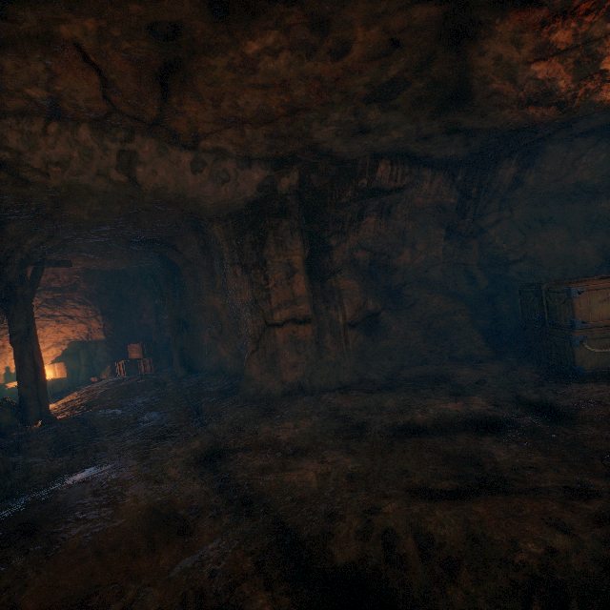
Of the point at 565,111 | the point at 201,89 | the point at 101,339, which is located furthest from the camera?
the point at 101,339

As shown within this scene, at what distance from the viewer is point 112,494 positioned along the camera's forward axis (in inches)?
145

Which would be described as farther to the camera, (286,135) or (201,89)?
(286,135)

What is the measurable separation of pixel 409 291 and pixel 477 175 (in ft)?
11.7

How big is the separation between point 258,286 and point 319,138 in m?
3.29

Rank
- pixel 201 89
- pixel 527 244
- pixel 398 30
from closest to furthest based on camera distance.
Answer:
pixel 398 30 < pixel 201 89 < pixel 527 244

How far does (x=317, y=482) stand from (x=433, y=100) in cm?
602

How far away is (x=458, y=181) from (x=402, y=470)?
7.65m

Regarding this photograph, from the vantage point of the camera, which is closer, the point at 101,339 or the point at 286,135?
the point at 286,135

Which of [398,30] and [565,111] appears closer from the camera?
[398,30]

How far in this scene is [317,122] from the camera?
17.7ft

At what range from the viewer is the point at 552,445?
3.58m

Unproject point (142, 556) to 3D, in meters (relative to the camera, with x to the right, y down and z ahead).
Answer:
(-1.44, 2.22, 2.70)

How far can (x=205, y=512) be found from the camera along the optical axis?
3.25m

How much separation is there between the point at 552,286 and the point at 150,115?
798cm

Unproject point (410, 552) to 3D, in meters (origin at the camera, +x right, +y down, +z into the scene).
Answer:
(0.81, 1.90, 2.35)

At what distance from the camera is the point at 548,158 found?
8.01 metres

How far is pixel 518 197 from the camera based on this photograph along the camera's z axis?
896cm

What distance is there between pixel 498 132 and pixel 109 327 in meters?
14.7

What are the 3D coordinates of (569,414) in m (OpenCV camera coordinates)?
(3.75, 1.55, 4.32)

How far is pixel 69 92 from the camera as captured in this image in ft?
13.1

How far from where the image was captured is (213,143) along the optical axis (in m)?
5.55

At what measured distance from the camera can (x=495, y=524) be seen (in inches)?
95.1
